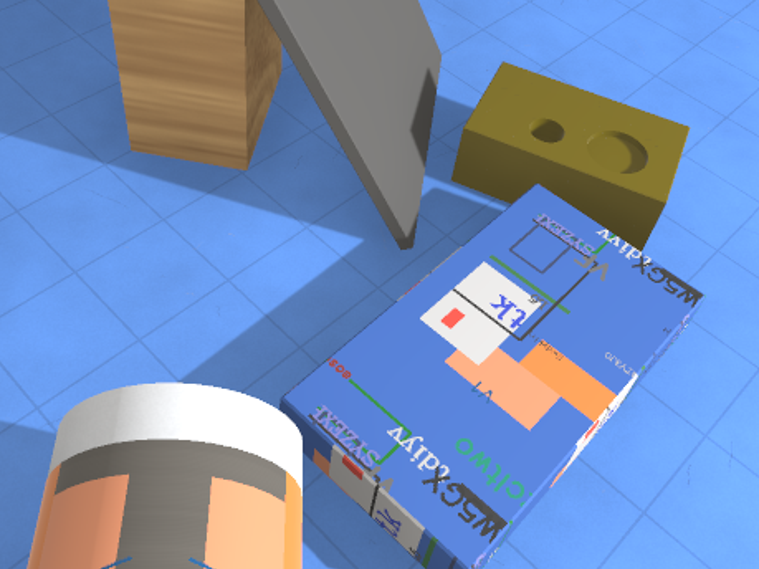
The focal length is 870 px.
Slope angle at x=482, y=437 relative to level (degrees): 0 deg
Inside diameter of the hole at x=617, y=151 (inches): 1 in
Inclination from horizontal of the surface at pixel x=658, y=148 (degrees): 0 deg
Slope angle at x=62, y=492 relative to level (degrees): 48 deg
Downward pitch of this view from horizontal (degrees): 52 deg
